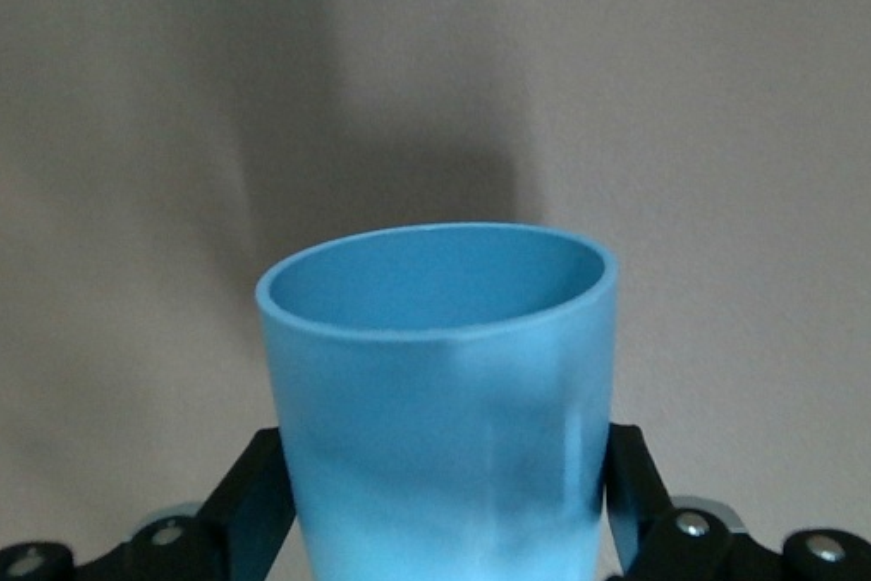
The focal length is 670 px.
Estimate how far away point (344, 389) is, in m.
0.120
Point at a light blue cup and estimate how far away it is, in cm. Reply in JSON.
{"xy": [442, 351], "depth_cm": 11.5}
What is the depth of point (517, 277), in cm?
17.6
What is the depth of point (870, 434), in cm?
23.0
